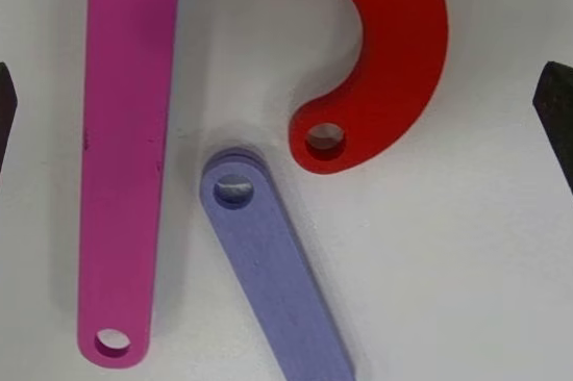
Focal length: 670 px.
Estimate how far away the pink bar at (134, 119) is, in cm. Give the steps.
True size: about 1.9 cm
Edges: (84, 117), (167, 121)
Size in pixels = sqrt((167 - 84)^2 + (121 - 117)^2) = 83 px
Depth = focal length * true size / size in pixels = 670 * 1.9 / 83 = 15.3 cm
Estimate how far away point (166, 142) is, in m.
0.17
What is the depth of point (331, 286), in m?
0.19
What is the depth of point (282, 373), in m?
0.20
